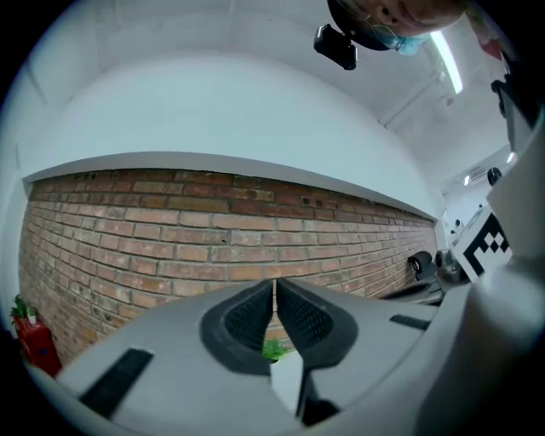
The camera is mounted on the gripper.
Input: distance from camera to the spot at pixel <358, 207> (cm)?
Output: 67.5 cm
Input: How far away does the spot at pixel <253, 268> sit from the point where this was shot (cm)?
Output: 41.6 cm
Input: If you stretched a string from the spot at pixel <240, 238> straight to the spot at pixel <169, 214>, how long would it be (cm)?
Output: 27.1 cm
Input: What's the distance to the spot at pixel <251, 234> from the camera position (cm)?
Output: 44.9 cm
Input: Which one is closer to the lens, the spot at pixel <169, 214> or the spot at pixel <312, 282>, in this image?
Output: The spot at pixel <169, 214>
